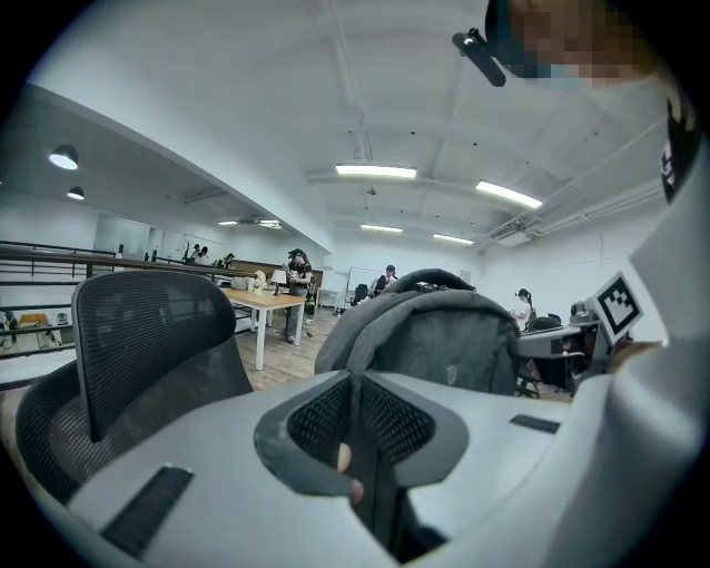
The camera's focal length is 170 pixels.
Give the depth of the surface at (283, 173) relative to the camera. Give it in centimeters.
299 cm.
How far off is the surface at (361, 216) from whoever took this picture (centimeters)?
556 cm.
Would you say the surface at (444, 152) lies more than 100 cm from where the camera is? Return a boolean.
True
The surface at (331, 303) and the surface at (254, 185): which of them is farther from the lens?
The surface at (331, 303).
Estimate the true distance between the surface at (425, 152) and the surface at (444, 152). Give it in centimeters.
36 cm.
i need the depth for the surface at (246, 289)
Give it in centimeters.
227 cm.
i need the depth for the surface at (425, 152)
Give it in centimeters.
261 cm.
